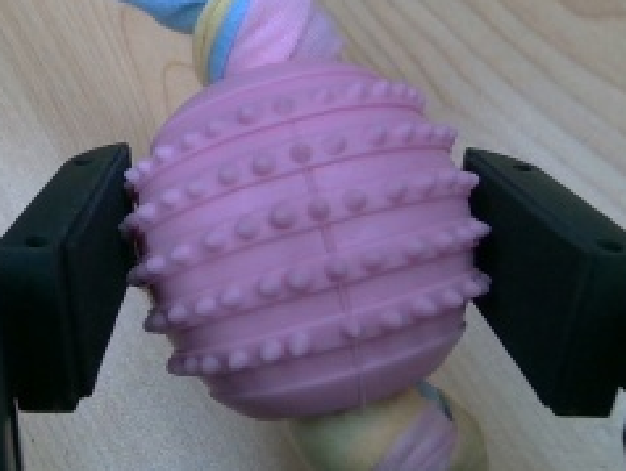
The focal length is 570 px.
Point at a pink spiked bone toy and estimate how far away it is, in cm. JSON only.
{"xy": [306, 230], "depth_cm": 7.5}
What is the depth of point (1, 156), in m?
0.188
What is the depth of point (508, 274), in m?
0.085
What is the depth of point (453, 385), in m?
0.149
